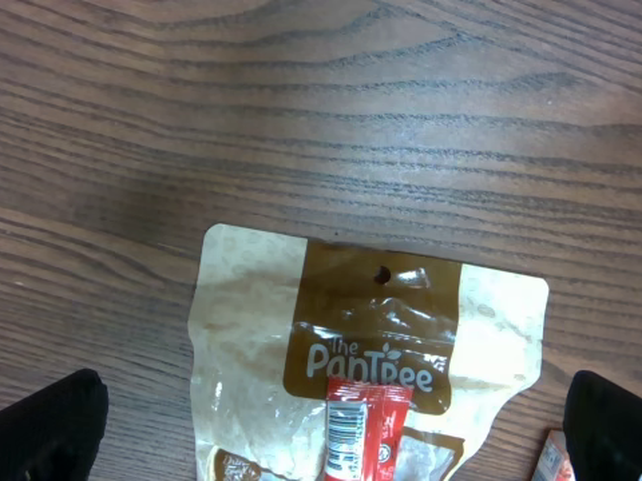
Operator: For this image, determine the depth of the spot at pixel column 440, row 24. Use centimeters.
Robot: 17.5 cm.
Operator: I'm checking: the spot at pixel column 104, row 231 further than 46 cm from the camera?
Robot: Nope.
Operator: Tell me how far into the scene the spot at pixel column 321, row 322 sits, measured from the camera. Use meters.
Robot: 0.180 m.
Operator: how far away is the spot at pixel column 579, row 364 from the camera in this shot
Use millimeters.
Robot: 208 mm.
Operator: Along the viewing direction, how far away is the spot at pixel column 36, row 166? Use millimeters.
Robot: 180 mm.
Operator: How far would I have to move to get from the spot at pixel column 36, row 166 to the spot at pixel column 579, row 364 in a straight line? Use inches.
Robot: 10.3 in.
